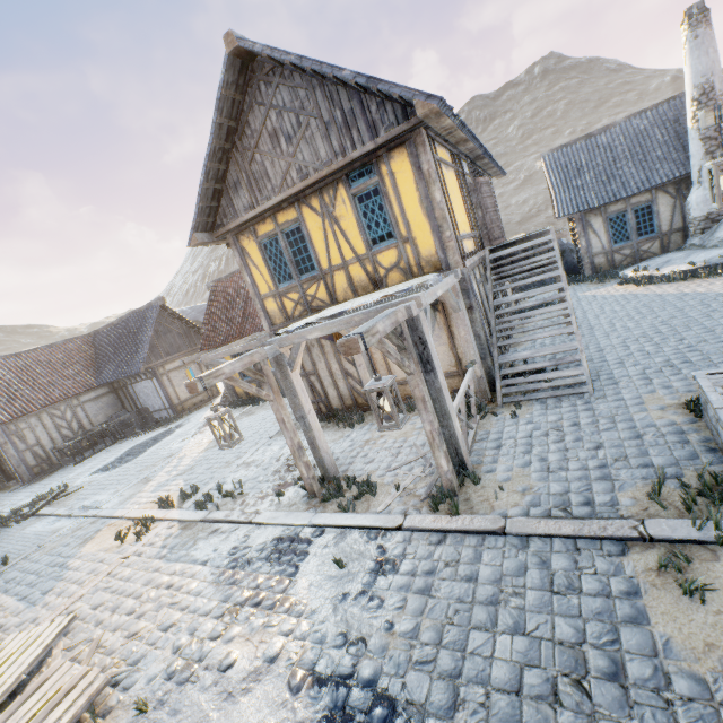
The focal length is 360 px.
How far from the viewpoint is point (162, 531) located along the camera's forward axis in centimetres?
769

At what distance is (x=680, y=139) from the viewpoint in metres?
14.2

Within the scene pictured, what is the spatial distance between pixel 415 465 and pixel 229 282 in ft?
45.3

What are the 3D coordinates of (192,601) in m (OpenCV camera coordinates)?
(-2.48, 3.52, 5.30)

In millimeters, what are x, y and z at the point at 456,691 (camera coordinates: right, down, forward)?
(817, 2828, 3094)

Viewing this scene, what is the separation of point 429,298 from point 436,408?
1.77 metres

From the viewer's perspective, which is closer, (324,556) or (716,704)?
(716,704)

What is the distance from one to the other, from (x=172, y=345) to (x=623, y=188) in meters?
22.2

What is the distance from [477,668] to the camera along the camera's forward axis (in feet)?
10.5

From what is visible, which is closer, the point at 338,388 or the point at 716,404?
the point at 716,404

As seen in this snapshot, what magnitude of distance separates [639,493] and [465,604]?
100 inches

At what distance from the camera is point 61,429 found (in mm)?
18000

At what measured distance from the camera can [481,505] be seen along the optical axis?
5125 mm

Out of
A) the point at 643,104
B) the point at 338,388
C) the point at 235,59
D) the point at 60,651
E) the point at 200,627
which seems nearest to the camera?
the point at 200,627

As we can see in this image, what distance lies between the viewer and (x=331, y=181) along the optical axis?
8328 mm

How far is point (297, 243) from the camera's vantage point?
9.30 meters

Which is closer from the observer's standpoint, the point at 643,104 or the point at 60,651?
the point at 60,651

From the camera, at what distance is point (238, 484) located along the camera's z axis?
862 centimetres

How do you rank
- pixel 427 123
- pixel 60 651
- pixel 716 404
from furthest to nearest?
pixel 427 123, pixel 60 651, pixel 716 404

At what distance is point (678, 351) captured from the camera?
7359 mm

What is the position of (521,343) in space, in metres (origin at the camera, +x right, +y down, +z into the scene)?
(4.97, -0.54, 11.23)

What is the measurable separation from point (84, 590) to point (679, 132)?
23244mm

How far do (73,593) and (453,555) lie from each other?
697 cm
